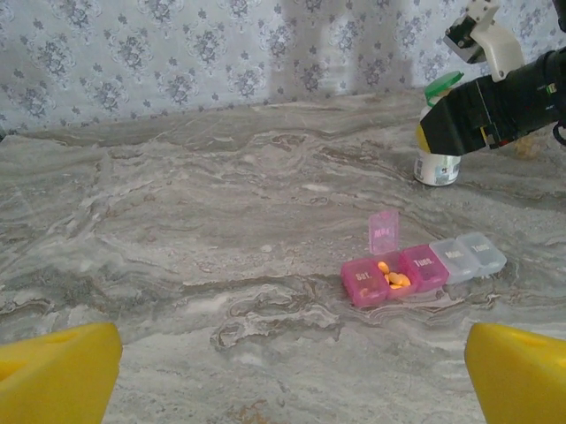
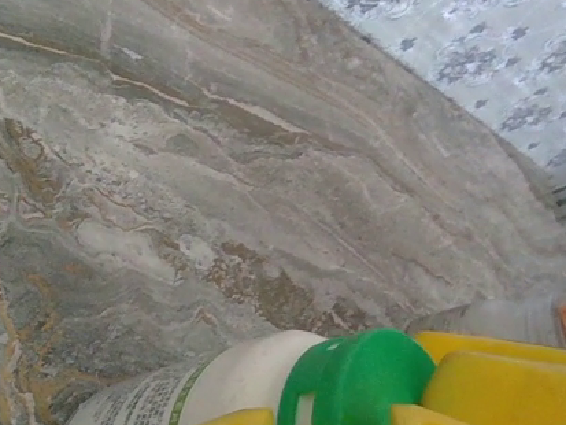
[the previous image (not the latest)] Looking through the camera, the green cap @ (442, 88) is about 36.1 cm away.
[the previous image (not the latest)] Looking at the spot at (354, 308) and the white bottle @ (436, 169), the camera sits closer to the spot at (354, 308).
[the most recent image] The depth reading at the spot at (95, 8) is 22.8 cm.
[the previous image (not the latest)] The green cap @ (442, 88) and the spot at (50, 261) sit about 43.7 cm from each other.
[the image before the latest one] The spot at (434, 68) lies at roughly 64.6 cm from the camera.
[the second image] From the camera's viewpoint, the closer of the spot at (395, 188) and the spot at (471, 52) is the spot at (395, 188).
